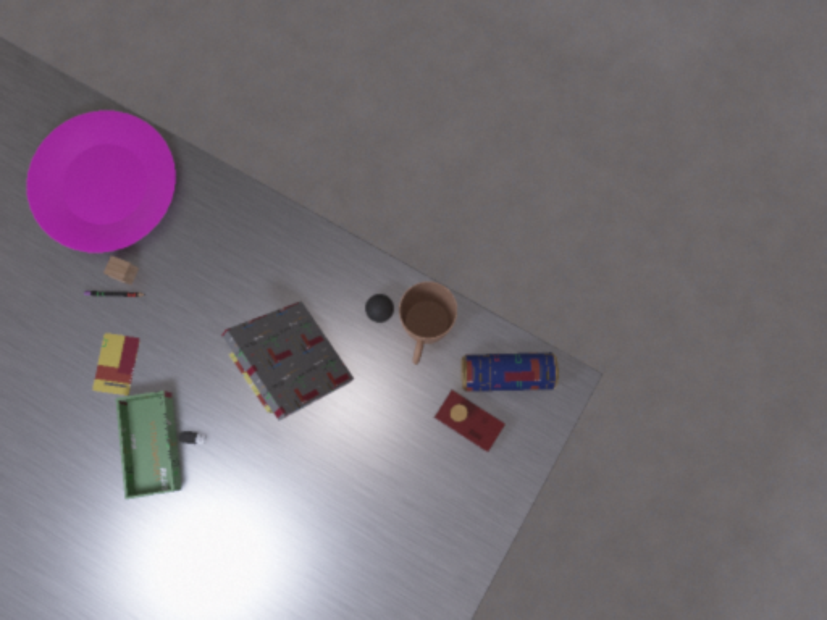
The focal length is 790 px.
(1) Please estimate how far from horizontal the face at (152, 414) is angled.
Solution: 0 degrees.
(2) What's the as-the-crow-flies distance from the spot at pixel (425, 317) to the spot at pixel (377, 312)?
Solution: 0.079 m.
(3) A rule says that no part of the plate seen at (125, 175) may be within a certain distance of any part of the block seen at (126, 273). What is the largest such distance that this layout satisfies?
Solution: 0.013 m.
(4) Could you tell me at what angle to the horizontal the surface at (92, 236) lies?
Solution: 19 degrees.
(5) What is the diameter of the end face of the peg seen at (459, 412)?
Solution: 0.023 m.
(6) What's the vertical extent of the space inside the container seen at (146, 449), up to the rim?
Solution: 0.035 m.
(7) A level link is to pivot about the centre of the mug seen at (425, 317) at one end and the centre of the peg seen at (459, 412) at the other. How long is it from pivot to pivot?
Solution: 0.142 m.
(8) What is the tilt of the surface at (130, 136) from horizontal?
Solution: 19 degrees.
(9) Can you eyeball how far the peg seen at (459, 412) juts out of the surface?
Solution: 0.017 m.
